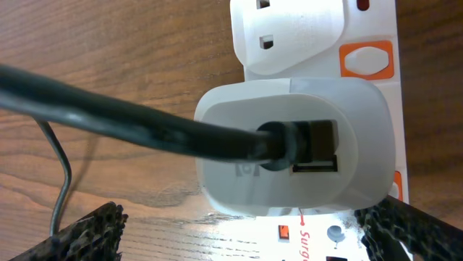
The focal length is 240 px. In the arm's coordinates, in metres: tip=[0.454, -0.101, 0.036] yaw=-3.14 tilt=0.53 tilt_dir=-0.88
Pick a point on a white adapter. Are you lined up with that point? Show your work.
White adapter: pixel (247, 189)
Where the gripper would land: (228, 215)
Offset right in the image ~ 0.010 m
Offset up in the image ~ 0.015 m
Image right, in the arm's axes = (cos(yaw), sin(yaw)) = (cos(-3.14), sin(-3.14)) = (-1.000, -0.002)
Image up, in the arm's axes = (-sin(yaw), cos(yaw)) = (0.002, -1.000)
Move = offset right * image right + offset up * image up = 0.010 * (-1.000, -0.002) + 0.015 * (0.002, -1.000) = (-0.010, -0.015) m
New position = tip + move = (0.454, -0.101) + (-0.010, -0.015) = (0.444, -0.116) m
Length of the move = sqrt((-0.010)**2 + (-0.015)**2) = 0.018 m
Lined up (within 0.02 m)? 0.018 < 0.02, so yes
